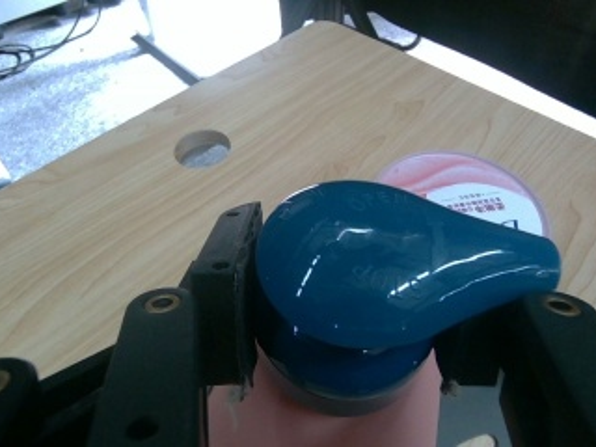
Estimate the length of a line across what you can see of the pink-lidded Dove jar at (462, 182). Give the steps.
True span ≈ 8.2 cm
Edges: (399, 161), (542, 208)
Apparent span = √((542 − 399)² + (208 − 161)²) = 151 px
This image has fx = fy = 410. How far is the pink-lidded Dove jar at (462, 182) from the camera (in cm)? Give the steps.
Distance from the camera = focal length × true span ÷ apparent span = 410 × 8.2 ÷ 151 = 22.3 cm
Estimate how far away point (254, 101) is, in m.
0.40
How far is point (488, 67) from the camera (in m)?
1.22
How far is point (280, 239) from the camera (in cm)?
8.1
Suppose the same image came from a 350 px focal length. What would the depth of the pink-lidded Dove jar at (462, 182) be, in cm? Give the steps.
Distance from the camera = focal length × true span ÷ apparent span = 350 × 8.2 ÷ 151 = 19.0 cm
